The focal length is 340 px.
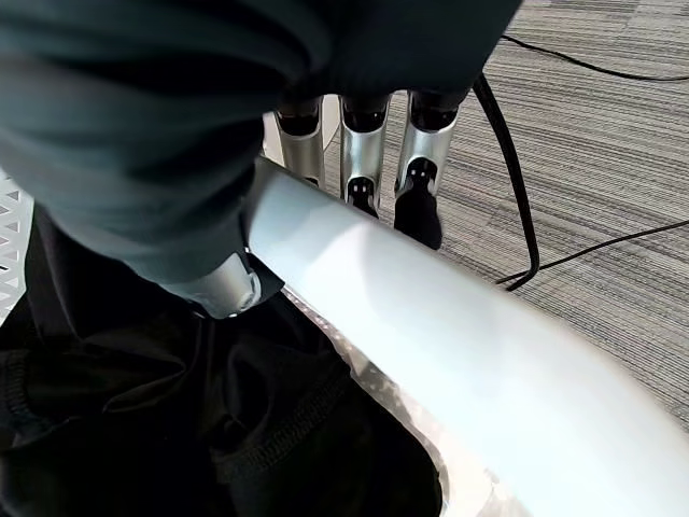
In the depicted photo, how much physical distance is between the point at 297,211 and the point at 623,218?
65.0 cm

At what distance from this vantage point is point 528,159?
0.62m

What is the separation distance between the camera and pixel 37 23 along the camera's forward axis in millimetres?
33

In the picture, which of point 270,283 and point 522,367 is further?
point 270,283

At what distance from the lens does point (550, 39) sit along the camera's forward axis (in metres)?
0.69

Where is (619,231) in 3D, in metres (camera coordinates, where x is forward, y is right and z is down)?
(0.519, 0.448, -0.068)

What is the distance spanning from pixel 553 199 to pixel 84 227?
2.247 feet

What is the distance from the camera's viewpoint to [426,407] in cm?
6.5

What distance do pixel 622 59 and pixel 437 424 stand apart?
2.738 ft

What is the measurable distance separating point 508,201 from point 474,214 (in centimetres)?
6.0

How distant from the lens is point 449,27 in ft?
0.21

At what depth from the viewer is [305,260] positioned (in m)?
0.07

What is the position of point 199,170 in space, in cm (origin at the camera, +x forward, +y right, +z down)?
(5.2, -2.0, -1.6)

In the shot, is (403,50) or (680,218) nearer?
(403,50)

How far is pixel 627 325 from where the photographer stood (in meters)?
0.47

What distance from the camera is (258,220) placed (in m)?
0.08

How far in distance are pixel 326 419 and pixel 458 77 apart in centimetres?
11.1

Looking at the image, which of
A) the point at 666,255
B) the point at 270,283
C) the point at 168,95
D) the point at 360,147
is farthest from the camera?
the point at 666,255

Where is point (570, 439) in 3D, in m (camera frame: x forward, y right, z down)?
(0.050, 0.036, 0.024)

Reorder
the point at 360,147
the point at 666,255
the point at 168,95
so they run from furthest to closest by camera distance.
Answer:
the point at 666,255 → the point at 360,147 → the point at 168,95

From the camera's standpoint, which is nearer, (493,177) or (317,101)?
(317,101)

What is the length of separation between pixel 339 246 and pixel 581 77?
0.83 m

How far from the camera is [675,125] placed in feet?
1.77
